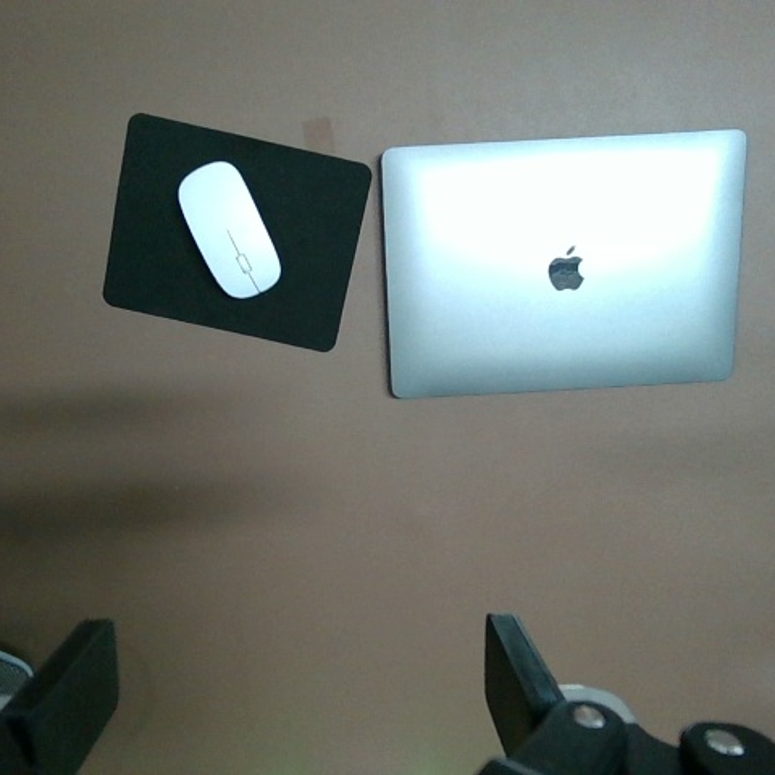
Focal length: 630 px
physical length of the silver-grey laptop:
302 mm
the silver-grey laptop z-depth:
531 mm
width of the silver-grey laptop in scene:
209 mm
